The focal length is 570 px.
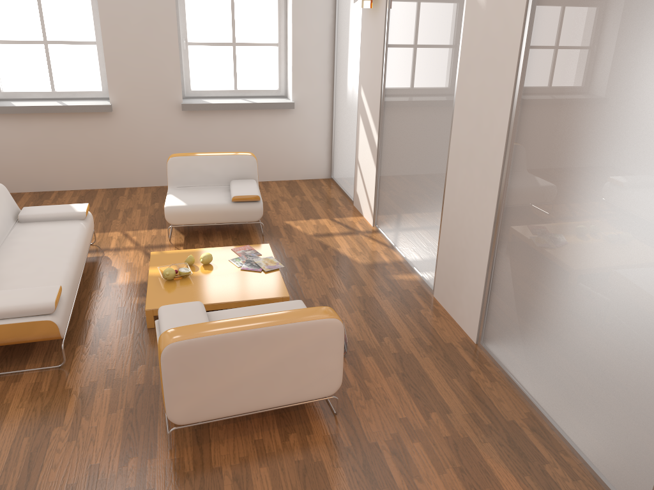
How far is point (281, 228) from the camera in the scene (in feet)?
18.8

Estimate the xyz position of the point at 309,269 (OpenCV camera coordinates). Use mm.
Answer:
(-151, 211, 4864)

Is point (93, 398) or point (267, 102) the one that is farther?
point (267, 102)

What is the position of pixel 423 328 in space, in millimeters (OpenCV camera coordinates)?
(685, 594, 4008)

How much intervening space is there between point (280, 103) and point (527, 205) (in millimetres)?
4313

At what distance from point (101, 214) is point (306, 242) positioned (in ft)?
7.45

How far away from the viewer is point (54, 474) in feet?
8.86

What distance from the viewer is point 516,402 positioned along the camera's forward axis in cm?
328

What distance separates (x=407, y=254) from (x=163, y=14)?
152 inches

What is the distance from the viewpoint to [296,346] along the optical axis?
9.26 feet

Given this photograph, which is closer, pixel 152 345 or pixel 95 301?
pixel 152 345

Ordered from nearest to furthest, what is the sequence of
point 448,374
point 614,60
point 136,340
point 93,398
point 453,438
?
point 614,60
point 453,438
point 93,398
point 448,374
point 136,340

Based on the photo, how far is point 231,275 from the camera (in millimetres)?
4370

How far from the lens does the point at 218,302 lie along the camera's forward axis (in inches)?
157

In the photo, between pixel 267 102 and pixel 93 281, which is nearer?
pixel 93 281

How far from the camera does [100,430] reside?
298cm

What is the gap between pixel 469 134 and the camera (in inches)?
147

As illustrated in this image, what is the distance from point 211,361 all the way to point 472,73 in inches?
94.6

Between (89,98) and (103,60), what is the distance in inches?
18.8

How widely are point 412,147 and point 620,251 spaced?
243 centimetres

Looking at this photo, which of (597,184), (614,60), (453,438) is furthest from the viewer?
(453,438)

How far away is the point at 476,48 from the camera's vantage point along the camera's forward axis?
11.7ft

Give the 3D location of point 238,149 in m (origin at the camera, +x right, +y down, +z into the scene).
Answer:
(-1.10, -1.18, 7.02)
